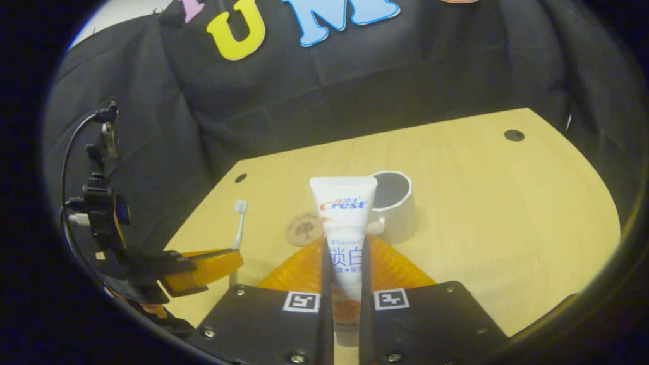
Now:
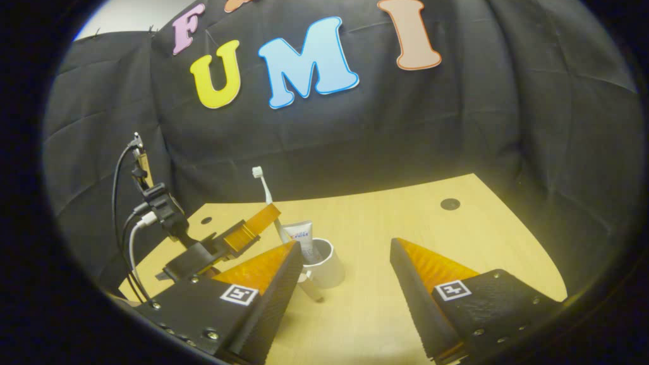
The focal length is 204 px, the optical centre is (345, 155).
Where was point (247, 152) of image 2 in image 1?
[280, 96]
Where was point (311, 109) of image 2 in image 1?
[349, 41]
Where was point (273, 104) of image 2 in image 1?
[304, 42]
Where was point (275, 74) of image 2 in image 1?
[303, 14]
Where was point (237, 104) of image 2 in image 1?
[263, 50]
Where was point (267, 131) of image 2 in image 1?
[301, 70]
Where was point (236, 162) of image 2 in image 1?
[269, 109]
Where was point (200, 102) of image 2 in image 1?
[222, 57]
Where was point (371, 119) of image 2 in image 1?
[417, 49]
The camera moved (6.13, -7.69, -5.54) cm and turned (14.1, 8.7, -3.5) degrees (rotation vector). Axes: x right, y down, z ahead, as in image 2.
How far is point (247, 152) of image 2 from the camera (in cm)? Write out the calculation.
Same point in image 1: (280, 96)
Lens distortion: too large to triangulate
Depth ≈ 77.9 cm
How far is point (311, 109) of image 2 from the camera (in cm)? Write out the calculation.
Same point in image 1: (349, 41)
Lens distortion: too large to triangulate
Depth ≈ 67.7 cm
